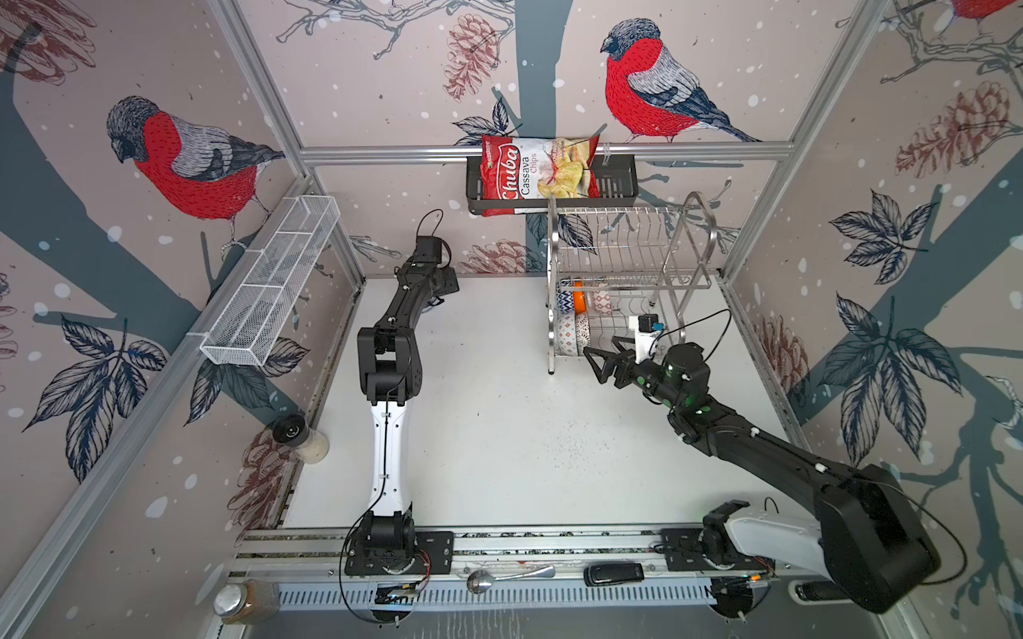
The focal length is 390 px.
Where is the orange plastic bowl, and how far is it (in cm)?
(580, 304), 101.3 cm
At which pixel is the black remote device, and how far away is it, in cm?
(609, 573), 68.3 cm
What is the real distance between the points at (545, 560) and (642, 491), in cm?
24.9
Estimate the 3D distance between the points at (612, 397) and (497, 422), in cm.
29.1
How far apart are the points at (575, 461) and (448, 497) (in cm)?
28.6
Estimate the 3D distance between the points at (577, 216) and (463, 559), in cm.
90.5
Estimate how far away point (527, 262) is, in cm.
126.6
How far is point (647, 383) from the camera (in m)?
0.71
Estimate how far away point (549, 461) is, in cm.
86.3
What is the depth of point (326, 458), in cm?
86.9
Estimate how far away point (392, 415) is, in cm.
66.1
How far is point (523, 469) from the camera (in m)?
0.86
